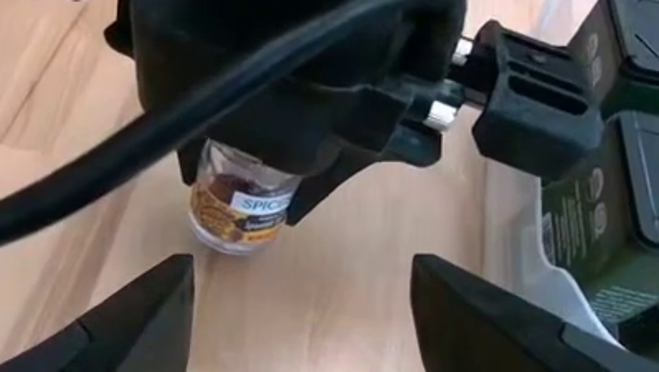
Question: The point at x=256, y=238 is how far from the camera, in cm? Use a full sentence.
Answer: The z-distance from the camera to the point at x=256, y=238 is 21.5 cm.

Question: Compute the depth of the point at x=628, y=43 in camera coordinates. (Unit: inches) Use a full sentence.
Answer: In camera coordinates, the point at x=628, y=43 has a depth of 9.1 in.

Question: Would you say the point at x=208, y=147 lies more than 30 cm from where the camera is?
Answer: No.

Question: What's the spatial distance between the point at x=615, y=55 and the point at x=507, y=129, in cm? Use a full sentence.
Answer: A string stretched from the point at x=615, y=55 to the point at x=507, y=129 would measure 10.9 cm.

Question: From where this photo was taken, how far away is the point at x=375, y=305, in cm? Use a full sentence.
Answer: The point at x=375, y=305 has a depth from the camera of 24.0 cm.

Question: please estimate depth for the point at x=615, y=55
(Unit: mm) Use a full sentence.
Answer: The camera sees the point at x=615, y=55 at a depth of 233 mm.

